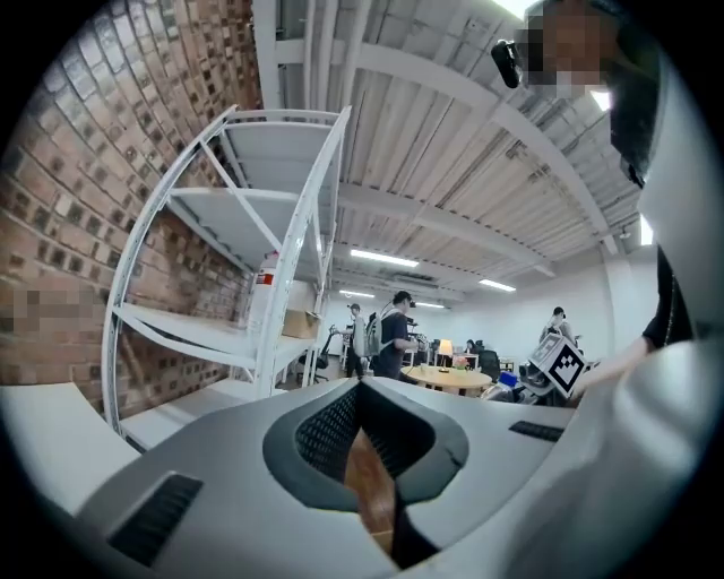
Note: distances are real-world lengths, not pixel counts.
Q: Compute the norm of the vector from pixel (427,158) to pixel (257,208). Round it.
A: Close to 78in.
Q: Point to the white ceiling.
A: (451,146)
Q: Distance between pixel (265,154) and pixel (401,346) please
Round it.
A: About 65in, straight-line.
